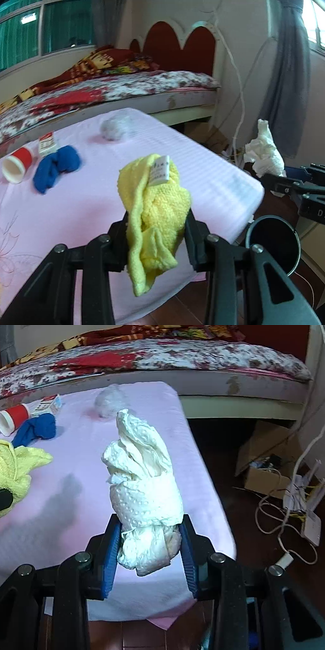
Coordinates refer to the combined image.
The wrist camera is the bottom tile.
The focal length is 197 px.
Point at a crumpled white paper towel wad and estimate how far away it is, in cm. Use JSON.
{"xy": [143, 491], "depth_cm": 9.9}
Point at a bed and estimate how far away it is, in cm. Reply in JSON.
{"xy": [147, 360], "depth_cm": 57.8}
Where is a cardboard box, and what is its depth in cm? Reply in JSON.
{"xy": [262, 453], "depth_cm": 88.6}
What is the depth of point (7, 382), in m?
0.573
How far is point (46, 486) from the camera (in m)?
0.263
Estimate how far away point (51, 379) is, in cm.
58.7
